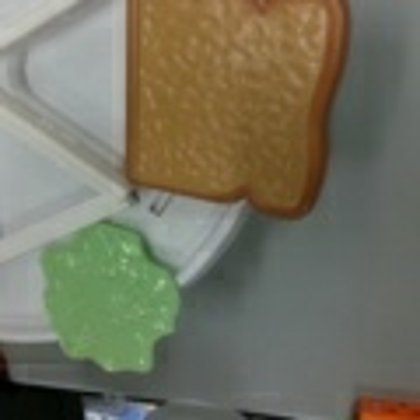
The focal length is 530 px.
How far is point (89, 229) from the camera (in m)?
0.251
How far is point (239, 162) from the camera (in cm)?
20.6
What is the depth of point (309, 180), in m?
0.198
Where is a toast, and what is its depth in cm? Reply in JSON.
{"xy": [229, 99], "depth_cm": 19.9}
